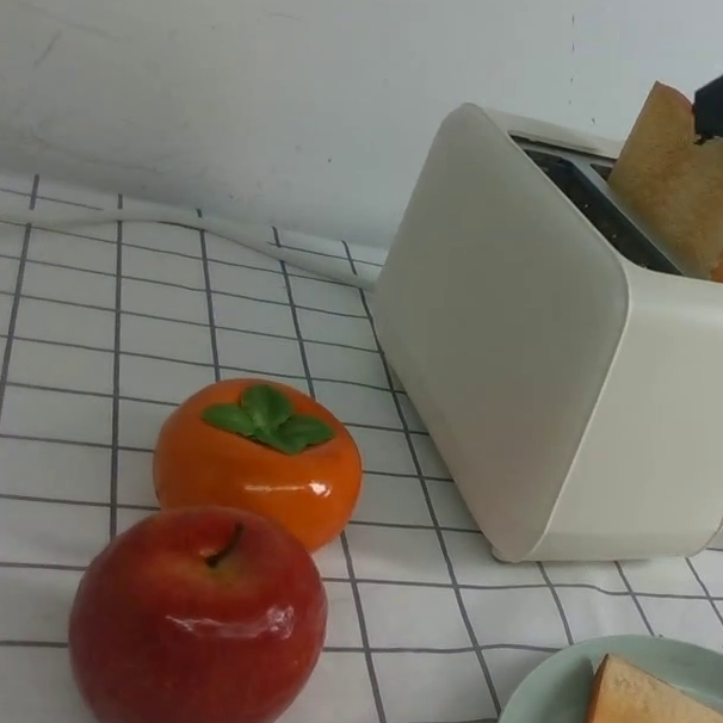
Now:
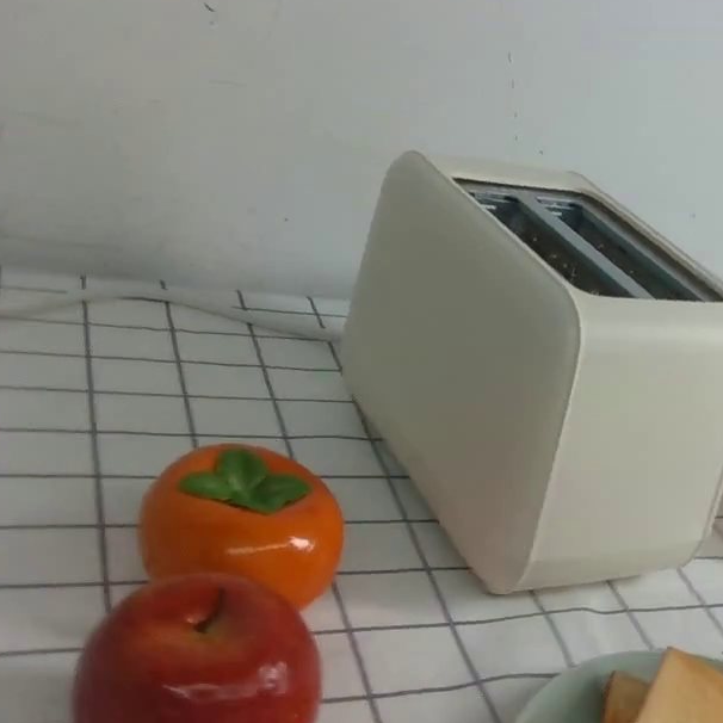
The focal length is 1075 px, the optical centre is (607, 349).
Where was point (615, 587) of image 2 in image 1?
[621, 568]
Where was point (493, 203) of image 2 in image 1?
[547, 164]
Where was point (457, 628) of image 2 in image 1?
[461, 591]
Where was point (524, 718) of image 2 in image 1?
[519, 691]
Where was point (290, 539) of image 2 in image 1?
[309, 483]
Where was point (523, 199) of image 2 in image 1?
[576, 164]
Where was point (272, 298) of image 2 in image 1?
[307, 239]
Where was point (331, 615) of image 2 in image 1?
[337, 563]
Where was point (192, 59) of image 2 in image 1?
out of view
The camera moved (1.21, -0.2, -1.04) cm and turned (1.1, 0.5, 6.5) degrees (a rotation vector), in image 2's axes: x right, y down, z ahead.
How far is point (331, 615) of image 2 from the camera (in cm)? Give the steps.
Same point in image 1: (337, 563)
Lens distortion: small
With the camera's turn undone = (337, 563) rotated by (-1.1, -0.5, -6.5) degrees = (353, 615)
Shift in x = 353 - 331 = 22 px
Pixels from centre = 353 - 607 = -254 px
Depth = (focal length · move right - pixels from centre · move ahead) / shift = (1075 · 1.21 - (-254) · (-1.04)) / 22 = (1300.75 - 264.16) / 22 = 1036.59 / 22 = 47.1 cm
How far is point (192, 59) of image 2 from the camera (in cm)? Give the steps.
Same point in image 1: out of view, so can't triangulate
Depth by eye ≈ 66.5 cm
